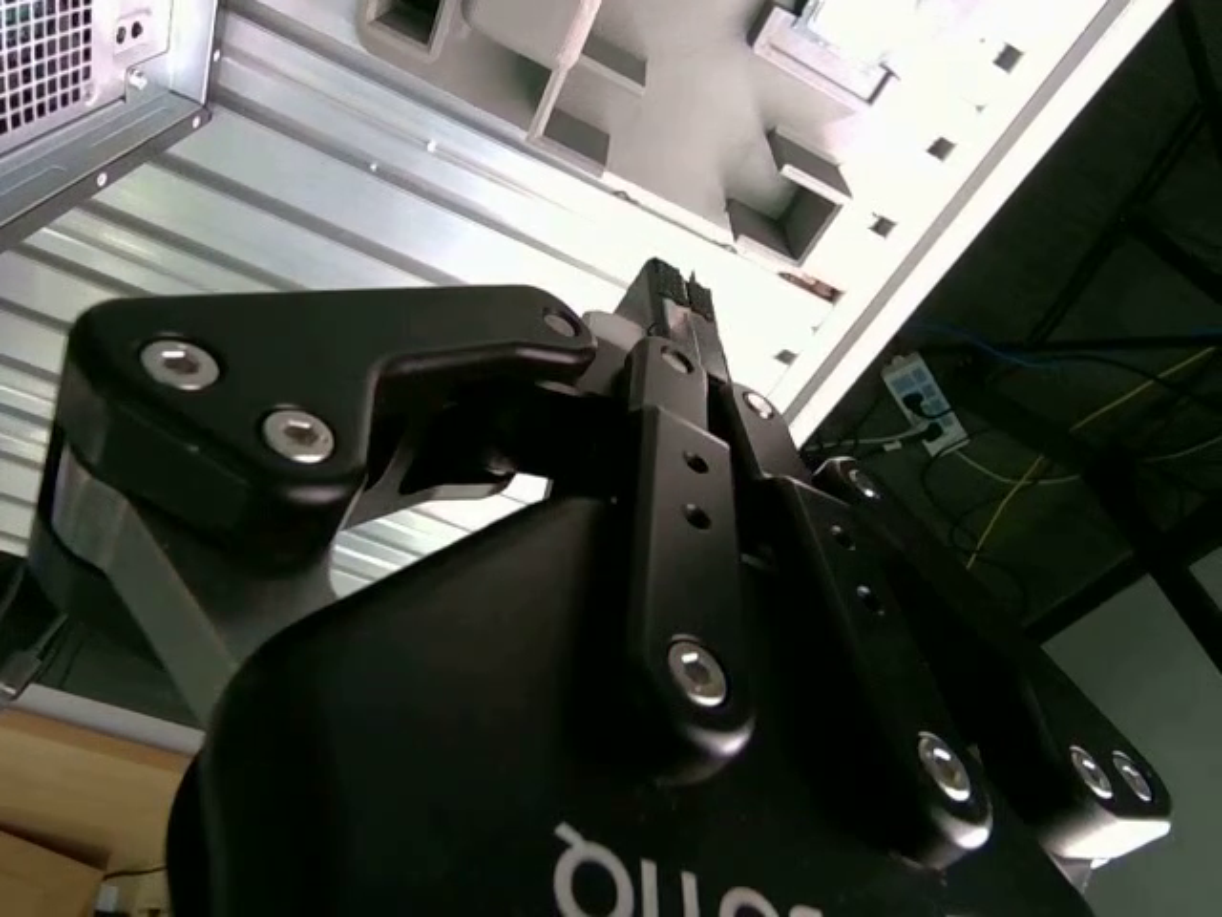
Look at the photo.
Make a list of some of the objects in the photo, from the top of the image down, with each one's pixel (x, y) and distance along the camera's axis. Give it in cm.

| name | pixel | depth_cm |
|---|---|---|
| white metal mesh box | [90, 90] | 26.3 |
| white power strip | [905, 375] | 137.0 |

